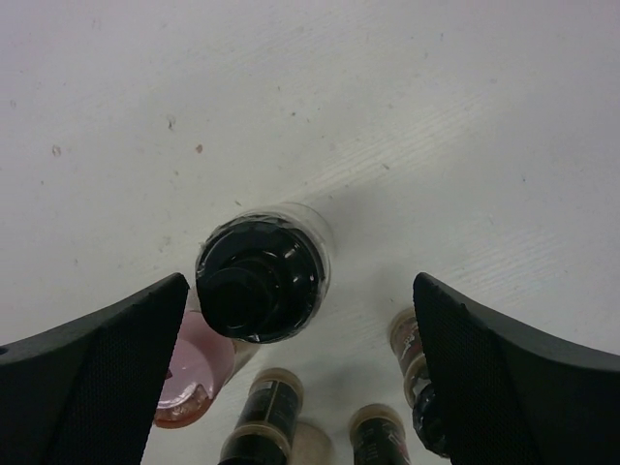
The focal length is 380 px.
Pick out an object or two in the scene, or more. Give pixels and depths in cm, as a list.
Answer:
- pink-lidded jar (194, 373): 17.0 cm
- black cap (260, 281): 13.4 cm

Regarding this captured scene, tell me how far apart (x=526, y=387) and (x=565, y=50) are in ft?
0.835

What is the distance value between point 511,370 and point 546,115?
0.228 m

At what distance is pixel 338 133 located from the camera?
25.7cm

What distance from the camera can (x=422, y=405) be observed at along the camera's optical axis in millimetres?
168

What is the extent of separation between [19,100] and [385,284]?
296mm

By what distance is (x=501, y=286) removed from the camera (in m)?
0.260

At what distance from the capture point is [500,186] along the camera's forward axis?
0.830 ft

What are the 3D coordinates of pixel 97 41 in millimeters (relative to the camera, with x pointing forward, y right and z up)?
(263, -154, 137)

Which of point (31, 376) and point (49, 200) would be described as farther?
point (49, 200)

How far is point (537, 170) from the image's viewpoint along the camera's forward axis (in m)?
0.250

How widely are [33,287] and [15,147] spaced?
0.105 metres

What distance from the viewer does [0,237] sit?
28.4 cm

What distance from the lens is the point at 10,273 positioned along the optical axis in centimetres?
28.7

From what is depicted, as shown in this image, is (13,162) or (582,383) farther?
(13,162)

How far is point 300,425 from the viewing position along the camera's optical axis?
283 millimetres

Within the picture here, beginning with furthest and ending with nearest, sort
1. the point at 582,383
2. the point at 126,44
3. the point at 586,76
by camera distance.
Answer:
the point at 126,44, the point at 586,76, the point at 582,383

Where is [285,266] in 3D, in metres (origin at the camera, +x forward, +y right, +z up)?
(0.150, -0.012, -0.012)
